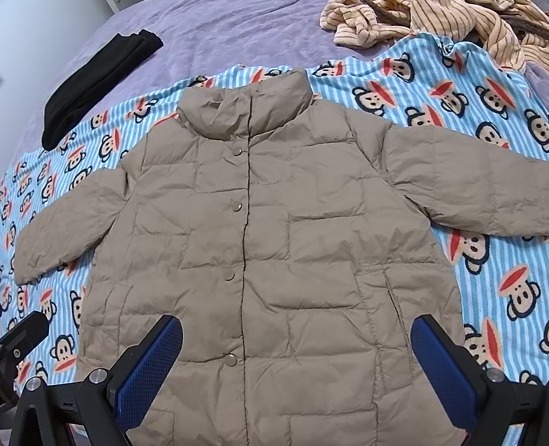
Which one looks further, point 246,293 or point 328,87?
point 328,87

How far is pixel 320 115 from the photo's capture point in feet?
1.338

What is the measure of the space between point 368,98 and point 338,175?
19.6 centimetres

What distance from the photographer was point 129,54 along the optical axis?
605 mm

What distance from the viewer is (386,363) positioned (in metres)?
0.257

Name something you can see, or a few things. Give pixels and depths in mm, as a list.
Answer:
- blanket [523, 275]: 262 mm

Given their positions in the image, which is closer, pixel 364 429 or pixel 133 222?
pixel 364 429

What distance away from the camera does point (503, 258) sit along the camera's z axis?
0.281 m

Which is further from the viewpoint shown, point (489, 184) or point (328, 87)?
point (328, 87)

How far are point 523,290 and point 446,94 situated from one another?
36.6 cm

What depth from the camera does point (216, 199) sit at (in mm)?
394

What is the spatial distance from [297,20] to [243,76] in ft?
0.976

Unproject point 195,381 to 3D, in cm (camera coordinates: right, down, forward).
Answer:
(-9.7, 18.5, 27.3)

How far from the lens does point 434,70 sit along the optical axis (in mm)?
381

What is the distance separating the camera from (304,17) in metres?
0.607

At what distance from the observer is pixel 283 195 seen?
1.241 ft

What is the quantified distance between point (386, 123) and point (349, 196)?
0.154m

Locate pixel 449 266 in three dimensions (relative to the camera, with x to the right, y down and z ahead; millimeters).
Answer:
(223, 53, 292)
